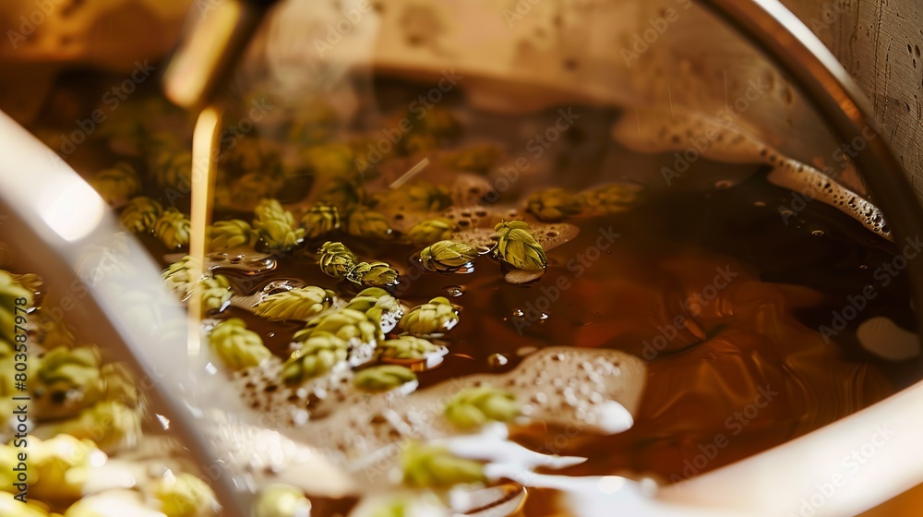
Query: What is the maximum extent of the pouring liquid stream at [202, 208]?
Result: 0.110 m.
Query: For this image, determine the depth of the pouring liquid stream at [202, 208].
Result: 0.461 m.
